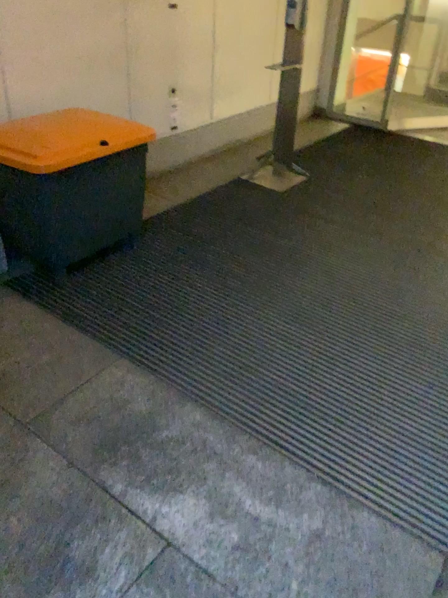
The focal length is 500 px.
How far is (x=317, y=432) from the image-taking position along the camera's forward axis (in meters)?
1.86

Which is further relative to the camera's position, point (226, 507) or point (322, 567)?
point (226, 507)

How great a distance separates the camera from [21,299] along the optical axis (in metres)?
2.47

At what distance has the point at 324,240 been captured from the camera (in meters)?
3.17

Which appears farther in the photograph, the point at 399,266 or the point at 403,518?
the point at 399,266

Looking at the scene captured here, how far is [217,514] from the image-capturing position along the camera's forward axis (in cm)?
155

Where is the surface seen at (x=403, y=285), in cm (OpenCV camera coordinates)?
(101, -4, 278)

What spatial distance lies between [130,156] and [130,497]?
1694mm

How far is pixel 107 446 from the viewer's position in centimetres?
175

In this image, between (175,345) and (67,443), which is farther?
(175,345)

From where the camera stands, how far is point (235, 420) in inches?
73.9

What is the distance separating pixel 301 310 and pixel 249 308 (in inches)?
10.3

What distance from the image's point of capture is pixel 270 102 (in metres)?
4.89

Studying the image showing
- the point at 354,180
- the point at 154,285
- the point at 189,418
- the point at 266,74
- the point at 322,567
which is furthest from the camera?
the point at 266,74

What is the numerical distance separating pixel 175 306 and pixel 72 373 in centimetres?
65

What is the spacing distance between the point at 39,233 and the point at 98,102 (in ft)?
4.02

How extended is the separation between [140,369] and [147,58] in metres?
2.31

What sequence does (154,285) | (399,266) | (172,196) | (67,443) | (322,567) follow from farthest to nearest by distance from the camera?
(172,196), (399,266), (154,285), (67,443), (322,567)

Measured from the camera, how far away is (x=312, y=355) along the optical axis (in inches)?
88.0

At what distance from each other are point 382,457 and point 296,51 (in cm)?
289

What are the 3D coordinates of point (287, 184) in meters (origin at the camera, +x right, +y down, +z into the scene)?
(0.51, -0.85, 3.91)

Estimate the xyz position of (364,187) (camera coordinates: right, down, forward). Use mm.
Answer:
(1138, -852, 3996)

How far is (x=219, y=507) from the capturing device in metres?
1.57
